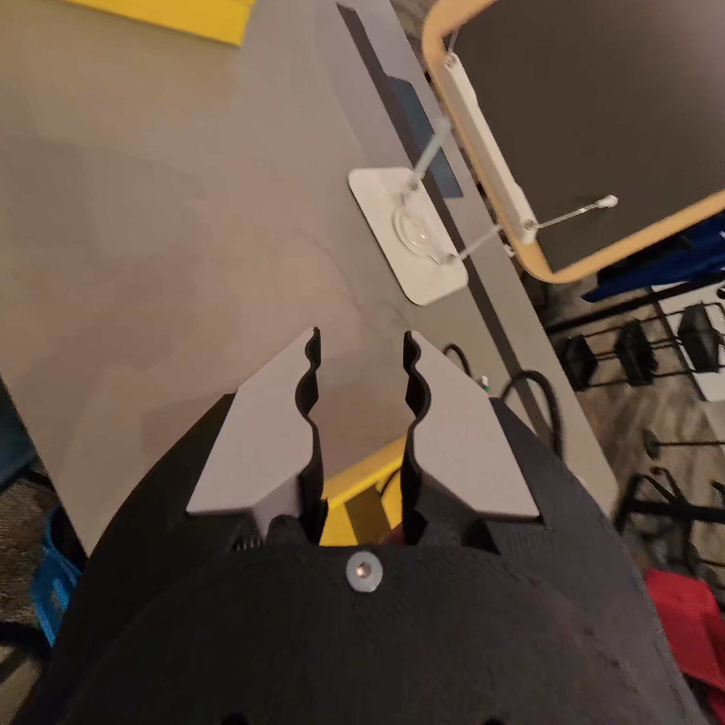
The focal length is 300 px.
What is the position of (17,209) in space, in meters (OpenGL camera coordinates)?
(-0.277, 0.123, -0.245)

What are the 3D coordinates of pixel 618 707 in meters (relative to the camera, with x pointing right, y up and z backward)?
(0.032, -0.043, -0.038)

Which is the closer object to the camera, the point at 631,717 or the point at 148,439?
the point at 631,717

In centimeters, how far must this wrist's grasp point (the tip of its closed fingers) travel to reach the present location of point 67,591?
69.3

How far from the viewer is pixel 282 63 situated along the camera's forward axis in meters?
0.44

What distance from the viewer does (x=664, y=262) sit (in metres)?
1.51

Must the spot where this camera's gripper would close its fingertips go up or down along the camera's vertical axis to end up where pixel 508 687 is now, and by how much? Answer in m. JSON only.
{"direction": "down", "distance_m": 0.056}

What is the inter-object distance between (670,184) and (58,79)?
2.008ft

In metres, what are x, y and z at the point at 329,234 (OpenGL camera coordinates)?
(-0.044, 0.172, -0.409)

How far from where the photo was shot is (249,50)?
1.353 feet

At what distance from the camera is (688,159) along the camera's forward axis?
315 mm

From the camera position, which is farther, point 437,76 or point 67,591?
point 67,591

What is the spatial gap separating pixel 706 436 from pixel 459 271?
4.79 meters

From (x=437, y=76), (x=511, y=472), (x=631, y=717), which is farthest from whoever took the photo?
(x=437, y=76)

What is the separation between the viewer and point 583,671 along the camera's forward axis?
40mm

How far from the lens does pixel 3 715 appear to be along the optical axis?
0.57 meters

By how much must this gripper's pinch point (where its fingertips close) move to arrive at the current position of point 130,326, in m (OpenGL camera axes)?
(-0.203, 0.017, -0.113)

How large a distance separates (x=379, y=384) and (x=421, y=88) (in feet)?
2.13

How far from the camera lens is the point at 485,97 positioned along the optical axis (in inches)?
12.96

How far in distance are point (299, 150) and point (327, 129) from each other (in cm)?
7.9

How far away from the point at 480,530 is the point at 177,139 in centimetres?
44.5

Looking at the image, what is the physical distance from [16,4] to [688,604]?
309.5 centimetres

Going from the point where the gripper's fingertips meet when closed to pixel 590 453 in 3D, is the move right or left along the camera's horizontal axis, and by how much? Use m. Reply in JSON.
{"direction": "right", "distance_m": 0.469}

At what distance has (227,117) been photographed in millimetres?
370

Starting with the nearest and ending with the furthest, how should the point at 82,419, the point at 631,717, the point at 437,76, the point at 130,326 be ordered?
the point at 631,717, the point at 82,419, the point at 130,326, the point at 437,76

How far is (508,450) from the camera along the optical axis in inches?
2.99

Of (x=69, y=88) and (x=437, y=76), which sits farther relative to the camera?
(x=437, y=76)
